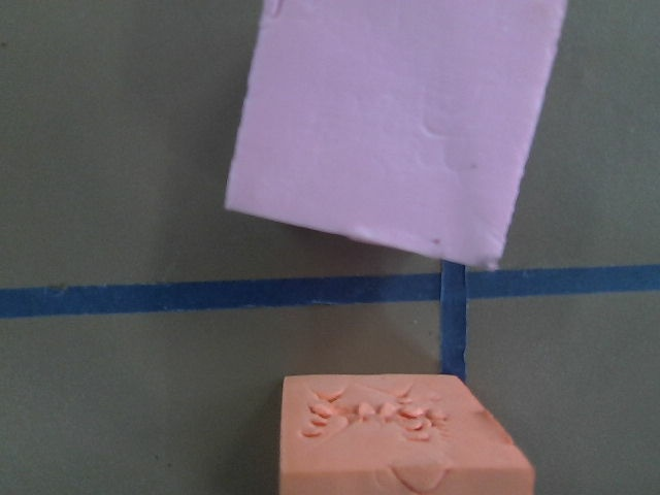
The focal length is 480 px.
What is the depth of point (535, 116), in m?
0.103
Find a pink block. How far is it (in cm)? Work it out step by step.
Location: (393, 123)
Edge pixels: (250, 77), (533, 135)
Span in pixels = sqrt((533 - 250)^2 + (135 - 77)^2) = 289 px
Real span: about 6.1 cm
Distance from the camera = focal length * real span / span in pixels = 480 * 6.1 / 289 = 10.1 cm
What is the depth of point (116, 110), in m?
0.151
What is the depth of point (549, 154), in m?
0.166
